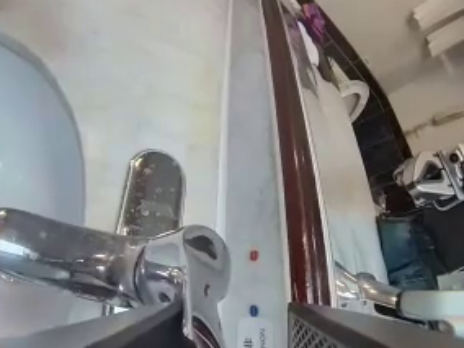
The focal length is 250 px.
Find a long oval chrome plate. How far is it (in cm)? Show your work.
Location: (149, 201)
Edges: (123, 191), (183, 197)
Size in the image = sqrt((183 - 123)**2 + (197 - 191)**2) = 60 px
Physical size ~ 6.4 cm
Distance from the camera = focal length * physical size / size in the image = 250 * 6.4 / 60 = 26.7 cm
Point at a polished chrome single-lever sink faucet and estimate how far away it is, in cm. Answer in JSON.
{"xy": [67, 257], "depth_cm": 11.0}
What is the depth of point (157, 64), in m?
0.326
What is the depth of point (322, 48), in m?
1.284
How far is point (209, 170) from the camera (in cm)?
31.6
